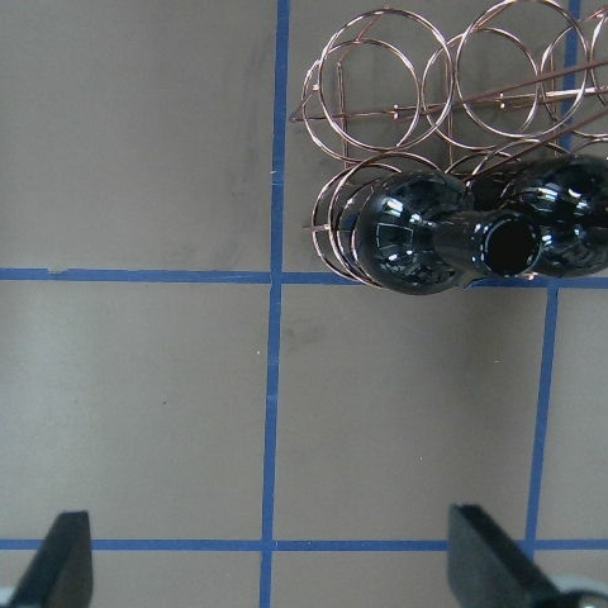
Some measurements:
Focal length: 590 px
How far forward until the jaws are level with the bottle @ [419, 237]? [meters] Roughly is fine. 0.15 m.
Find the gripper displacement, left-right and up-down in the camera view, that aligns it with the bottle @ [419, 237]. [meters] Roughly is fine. 0.09 m right, 0.08 m up.
